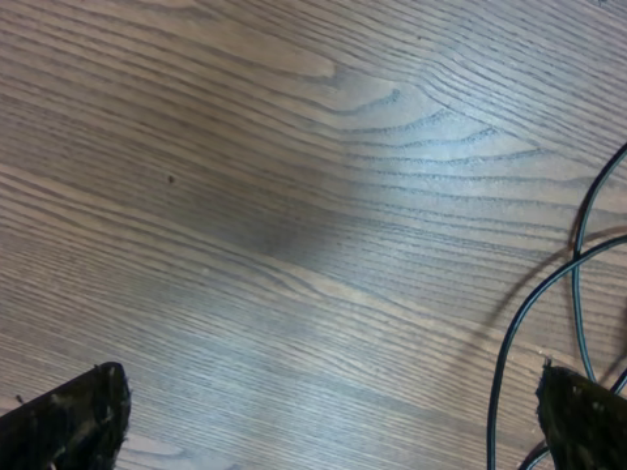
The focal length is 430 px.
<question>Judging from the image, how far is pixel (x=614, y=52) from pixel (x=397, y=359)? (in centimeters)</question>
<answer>22.9 cm</answer>
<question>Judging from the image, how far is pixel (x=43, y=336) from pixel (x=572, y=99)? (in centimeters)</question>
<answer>36.4 cm</answer>
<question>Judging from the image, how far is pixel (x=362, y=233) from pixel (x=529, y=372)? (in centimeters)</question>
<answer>15.8 cm</answer>
